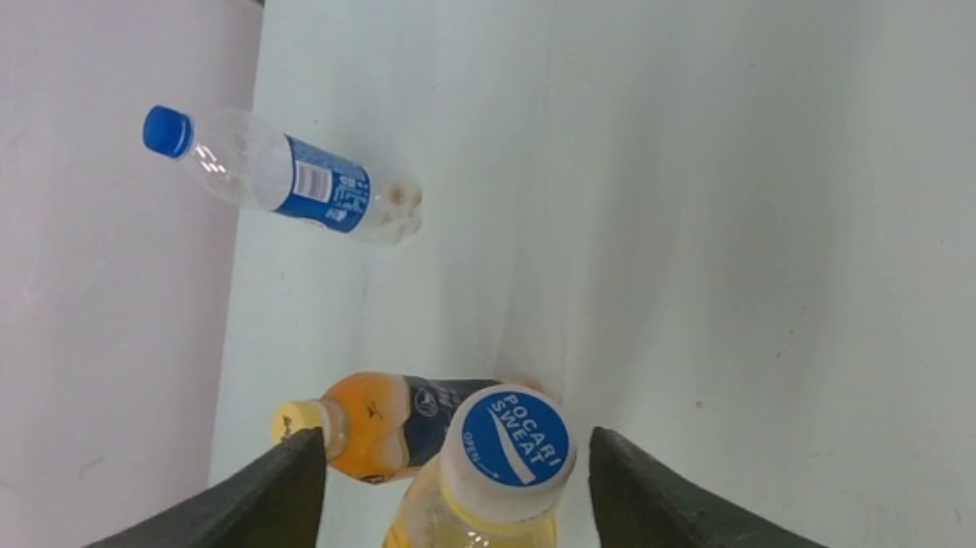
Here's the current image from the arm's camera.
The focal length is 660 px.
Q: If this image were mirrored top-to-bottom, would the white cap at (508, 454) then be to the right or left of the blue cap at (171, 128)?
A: Right
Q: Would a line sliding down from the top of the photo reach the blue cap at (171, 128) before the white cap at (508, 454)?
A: Yes
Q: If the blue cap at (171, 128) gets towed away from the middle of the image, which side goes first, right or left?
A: Left
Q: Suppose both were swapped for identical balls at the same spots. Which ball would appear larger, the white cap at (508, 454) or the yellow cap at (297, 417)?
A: The white cap
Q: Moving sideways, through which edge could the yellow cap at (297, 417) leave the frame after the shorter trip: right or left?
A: Left
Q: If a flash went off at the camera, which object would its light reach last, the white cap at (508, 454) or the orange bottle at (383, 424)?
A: The orange bottle
